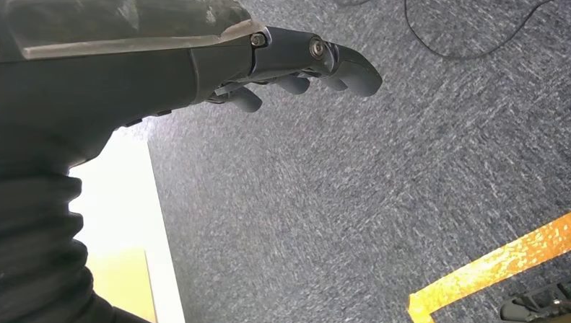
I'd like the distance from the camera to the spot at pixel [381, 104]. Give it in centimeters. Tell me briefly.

The spot at pixel [381, 104] sits about 56.9 centimeters away.

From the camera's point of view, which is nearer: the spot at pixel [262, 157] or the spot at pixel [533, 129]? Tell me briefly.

The spot at pixel [533, 129] is closer.

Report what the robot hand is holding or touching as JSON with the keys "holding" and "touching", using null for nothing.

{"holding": null, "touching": null}

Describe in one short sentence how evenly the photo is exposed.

The floor is clearly lit, but the white surface at the lower left is overexposed.

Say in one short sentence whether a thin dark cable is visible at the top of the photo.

Yes, a thin dark cable curves across the floor at the upper right.

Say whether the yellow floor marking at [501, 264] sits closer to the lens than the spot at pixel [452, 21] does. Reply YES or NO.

YES

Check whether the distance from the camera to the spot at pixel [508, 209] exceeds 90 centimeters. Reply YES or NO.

NO

